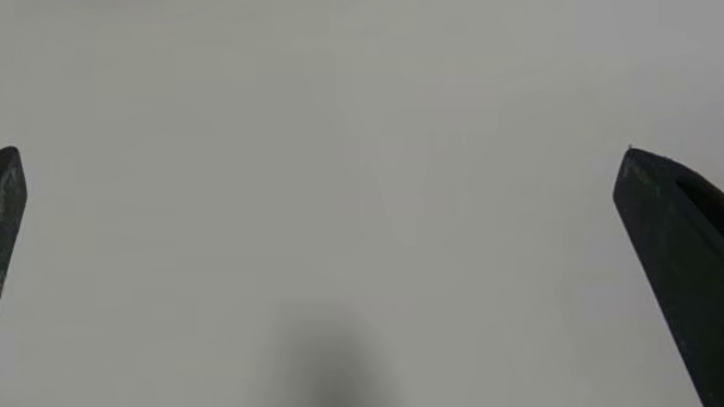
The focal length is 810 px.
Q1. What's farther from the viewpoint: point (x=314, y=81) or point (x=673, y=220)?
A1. point (x=314, y=81)

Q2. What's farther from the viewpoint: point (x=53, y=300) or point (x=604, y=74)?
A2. point (x=604, y=74)

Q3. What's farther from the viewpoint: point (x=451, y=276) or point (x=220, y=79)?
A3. point (x=220, y=79)

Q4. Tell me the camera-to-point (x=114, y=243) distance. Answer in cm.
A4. 23.1 centimeters

